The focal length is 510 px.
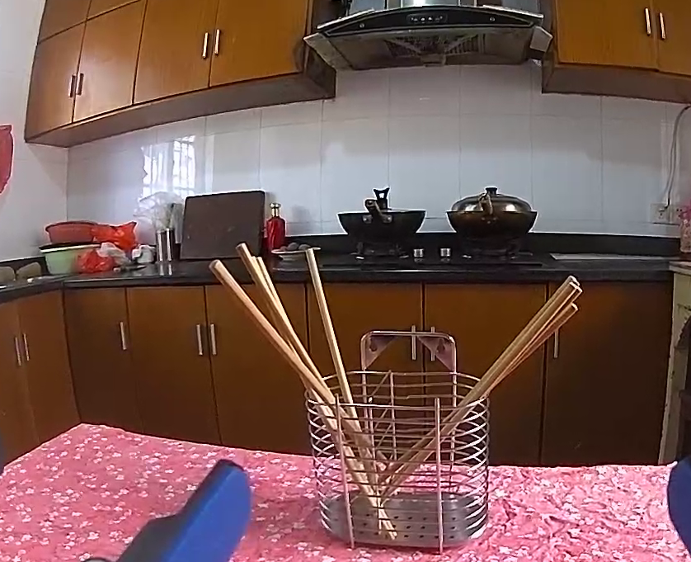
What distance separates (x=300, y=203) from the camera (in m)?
2.127

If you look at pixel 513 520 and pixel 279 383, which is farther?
pixel 279 383

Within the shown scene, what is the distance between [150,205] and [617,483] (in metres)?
2.279

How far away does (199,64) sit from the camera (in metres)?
1.823

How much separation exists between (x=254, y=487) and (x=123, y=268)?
1971 millimetres

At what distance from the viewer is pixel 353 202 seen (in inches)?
81.34

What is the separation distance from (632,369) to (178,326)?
1.489 meters

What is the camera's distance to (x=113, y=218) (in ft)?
7.926

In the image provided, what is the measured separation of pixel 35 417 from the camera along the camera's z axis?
5.439 feet

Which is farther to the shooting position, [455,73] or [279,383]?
[455,73]

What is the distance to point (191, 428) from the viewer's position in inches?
68.62

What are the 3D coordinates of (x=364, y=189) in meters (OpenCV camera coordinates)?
(0.072, -0.372, 2.049)

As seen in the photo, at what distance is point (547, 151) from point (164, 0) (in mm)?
1746

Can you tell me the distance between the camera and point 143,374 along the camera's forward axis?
1770mm

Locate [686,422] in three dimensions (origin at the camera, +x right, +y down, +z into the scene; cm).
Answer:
(93.7, 39.1, 113.9)

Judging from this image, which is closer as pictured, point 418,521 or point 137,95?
point 418,521

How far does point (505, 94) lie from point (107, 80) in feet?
5.614

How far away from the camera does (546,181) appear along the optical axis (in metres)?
1.854

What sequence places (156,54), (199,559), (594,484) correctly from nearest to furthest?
1. (199,559)
2. (594,484)
3. (156,54)

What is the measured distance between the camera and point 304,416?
63.54 inches

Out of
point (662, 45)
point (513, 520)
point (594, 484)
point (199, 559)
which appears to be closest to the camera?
point (199, 559)

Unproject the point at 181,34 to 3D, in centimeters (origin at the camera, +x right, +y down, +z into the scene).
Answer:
(-71.7, -100.0, 183.7)

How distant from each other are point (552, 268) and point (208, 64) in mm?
1476
